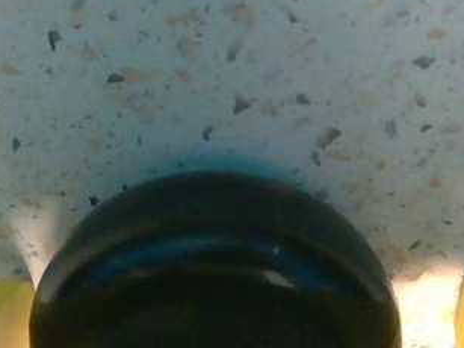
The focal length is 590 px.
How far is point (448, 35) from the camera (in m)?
0.073
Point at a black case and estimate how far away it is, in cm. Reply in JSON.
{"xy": [213, 316], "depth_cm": 7.0}
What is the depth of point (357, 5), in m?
0.072
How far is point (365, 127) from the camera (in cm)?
7.9
